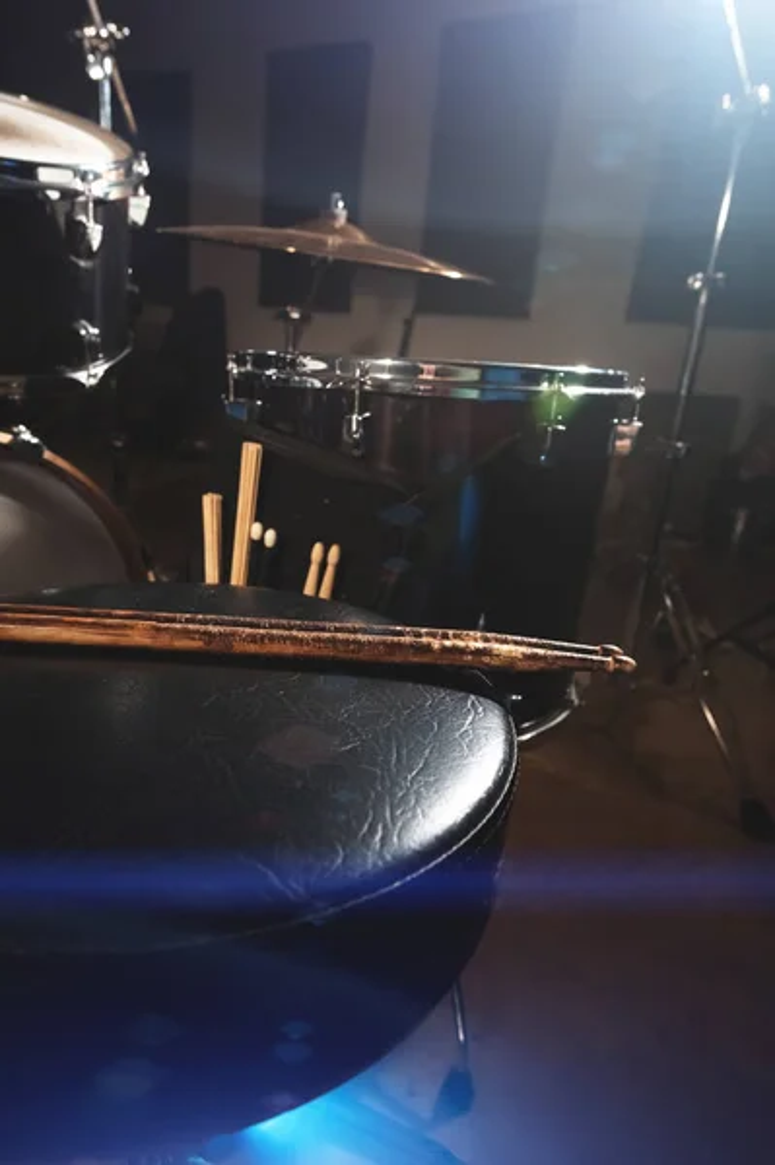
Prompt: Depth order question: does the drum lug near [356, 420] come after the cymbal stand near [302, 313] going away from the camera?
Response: no

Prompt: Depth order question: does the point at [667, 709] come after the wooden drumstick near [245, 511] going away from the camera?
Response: yes

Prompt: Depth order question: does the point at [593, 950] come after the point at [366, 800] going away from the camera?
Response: yes

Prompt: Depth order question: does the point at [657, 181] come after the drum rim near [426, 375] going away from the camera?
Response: yes

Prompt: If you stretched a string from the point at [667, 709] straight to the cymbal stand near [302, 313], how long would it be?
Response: about 66.9 centimeters

